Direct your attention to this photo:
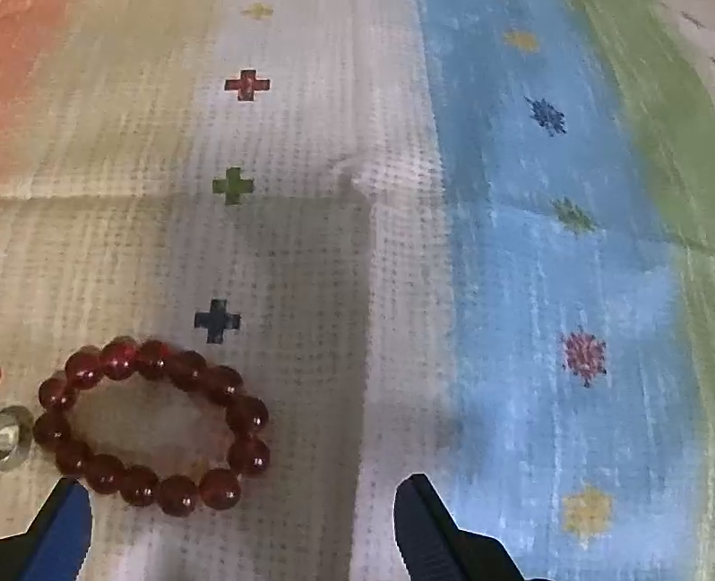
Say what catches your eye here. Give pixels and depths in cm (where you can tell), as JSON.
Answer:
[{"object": "red bracelet", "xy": [155, 427]}, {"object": "striped cloth", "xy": [521, 172], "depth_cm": 23.1}]

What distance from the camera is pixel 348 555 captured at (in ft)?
0.51

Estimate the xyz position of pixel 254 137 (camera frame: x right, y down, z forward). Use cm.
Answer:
(-4.1, -6.4, 22.1)

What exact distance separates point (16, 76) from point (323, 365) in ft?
0.71

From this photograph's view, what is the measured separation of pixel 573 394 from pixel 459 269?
0.206ft

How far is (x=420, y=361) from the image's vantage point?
0.19 metres

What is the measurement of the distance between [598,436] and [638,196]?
0.12 meters

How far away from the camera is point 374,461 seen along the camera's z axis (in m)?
0.17

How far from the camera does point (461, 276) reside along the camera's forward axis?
0.666 feet

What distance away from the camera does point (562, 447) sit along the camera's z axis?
0.595 feet

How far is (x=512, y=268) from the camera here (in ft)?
0.68

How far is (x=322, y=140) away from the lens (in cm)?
22.4

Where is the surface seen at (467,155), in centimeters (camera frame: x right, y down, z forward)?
(4.8, -5.8, 23.0)

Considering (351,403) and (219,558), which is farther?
(351,403)

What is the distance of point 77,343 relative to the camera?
6.93 inches

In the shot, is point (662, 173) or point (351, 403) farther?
point (662, 173)

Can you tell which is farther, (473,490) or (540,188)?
(540,188)

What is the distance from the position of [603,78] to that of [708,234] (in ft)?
0.34
